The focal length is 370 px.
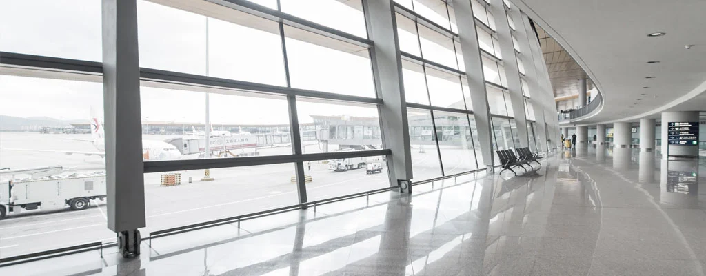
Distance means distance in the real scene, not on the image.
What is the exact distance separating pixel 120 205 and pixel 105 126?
91cm

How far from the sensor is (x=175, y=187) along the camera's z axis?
536 cm

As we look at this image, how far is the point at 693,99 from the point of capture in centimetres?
1588

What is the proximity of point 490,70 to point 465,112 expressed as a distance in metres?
6.68

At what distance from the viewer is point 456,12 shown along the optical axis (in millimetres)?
12828

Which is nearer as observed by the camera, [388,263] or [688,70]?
[388,263]

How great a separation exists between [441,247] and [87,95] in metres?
4.64

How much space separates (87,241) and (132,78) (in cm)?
201

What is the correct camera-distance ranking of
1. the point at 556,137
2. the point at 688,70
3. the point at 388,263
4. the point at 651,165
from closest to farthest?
the point at 388,263
the point at 688,70
the point at 651,165
the point at 556,137

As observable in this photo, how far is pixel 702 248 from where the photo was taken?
411cm

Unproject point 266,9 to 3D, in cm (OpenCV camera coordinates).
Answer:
(-143, -212, 611)

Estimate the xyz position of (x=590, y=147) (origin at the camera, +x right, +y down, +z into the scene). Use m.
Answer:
(26.31, 1.03, 40.97)

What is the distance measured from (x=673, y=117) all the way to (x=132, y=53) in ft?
96.2

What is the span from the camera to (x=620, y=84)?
13070mm

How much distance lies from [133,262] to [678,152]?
94.2 ft

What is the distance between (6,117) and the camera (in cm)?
412

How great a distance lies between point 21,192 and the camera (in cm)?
423

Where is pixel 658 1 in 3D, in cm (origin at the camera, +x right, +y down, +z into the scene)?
(408, -182, 494)

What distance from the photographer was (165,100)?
530cm

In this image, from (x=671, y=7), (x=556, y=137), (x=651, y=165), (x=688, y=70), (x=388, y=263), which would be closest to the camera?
(x=388, y=263)

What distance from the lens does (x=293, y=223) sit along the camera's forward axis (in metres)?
5.42

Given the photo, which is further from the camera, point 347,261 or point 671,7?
point 671,7

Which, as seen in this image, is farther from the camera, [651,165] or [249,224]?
[651,165]
